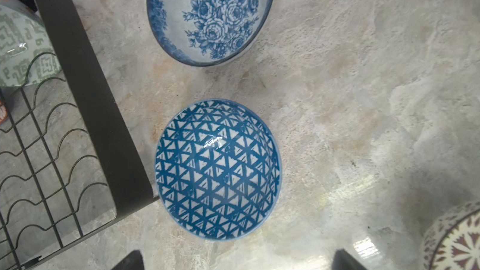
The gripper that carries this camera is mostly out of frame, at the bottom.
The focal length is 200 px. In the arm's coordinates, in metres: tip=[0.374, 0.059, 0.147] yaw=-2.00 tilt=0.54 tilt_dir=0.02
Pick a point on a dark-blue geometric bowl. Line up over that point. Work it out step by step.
Dark-blue geometric bowl: pixel (218, 170)
Spot straight below the gripper: (259, 211)
Error right in the picture ≈ -0.052 m
Error up in the picture ≈ 0.029 m
Picture right, in the arm's axes = (cos(yaw), sin(yaw)) = (cos(-2.00), sin(-2.00)) = (-0.416, -0.909)
Picture up, in the arm's axes = (-sin(yaw), cos(yaw)) = (0.909, -0.416)
Move = error right × picture right + error up × picture up = -0.052 × (-0.416, -0.909) + 0.029 × (0.909, -0.416) = (0.048, 0.035) m
Goal = tip + move = (0.374, 0.059) + (0.048, 0.035) = (0.422, 0.094) m
Length of the move = √(0.048² + 0.035²) = 0.059 m
Lined up to begin with (within 0.02 m)? 0.059 ≥ 0.02, so no
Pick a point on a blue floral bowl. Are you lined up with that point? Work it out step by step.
Blue floral bowl: pixel (211, 15)
Spot straight below the gripper: (259, 211)
Error right in the picture ≈ -0.056 m
Error up in the picture ≈ 0.189 m
Picture right, in the arm's axes = (cos(yaw), sin(yaw)) = (cos(-2.00), sin(-2.00)) = (-0.416, -0.909)
Picture up, in the arm's axes = (-sin(yaw), cos(yaw)) = (0.909, -0.416)
Move = error right × picture right + error up × picture up = -0.056 × (-0.416, -0.909) + 0.189 × (0.909, -0.416) = (0.195, -0.028) m
Goal = tip + move = (0.374, 0.059) + (0.195, -0.028) = (0.569, 0.031) m
Length of the move = √(0.195² + (-0.028)²) = 0.197 m
Lined up (within 0.02 m)? 0.197 ≥ 0.02, so no
